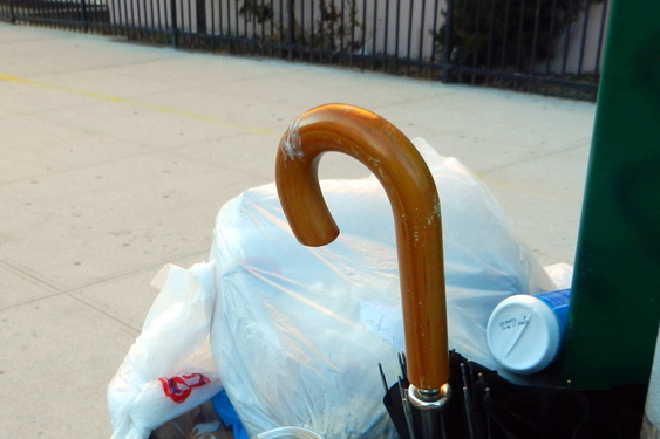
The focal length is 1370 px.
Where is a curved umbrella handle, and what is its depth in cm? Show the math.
Location: (406, 211)
Endpoints: (318, 107), (446, 397)
Size in pixels = √((446 - 318)² + (397 - 107)²) = 317 px
True size ≈ 20.6 cm
Distance = focal length × true size / size in pixels = 1370 × 20.6 / 317 = 89.0 cm
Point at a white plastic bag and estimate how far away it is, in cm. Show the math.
Location: (348, 303)
Endpoints: (222, 369), (507, 223)
Size in pixels = √((507 - 222)² + (369 - 223)²) = 320 px
True size ≈ 26.3 cm
Distance = focal length × true size / size in pixels = 1370 × 26.3 / 320 = 112.6 cm
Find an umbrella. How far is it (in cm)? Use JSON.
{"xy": [492, 420], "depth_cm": 96.8}
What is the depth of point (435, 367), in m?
0.916
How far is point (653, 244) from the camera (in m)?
1.019
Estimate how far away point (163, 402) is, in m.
1.097
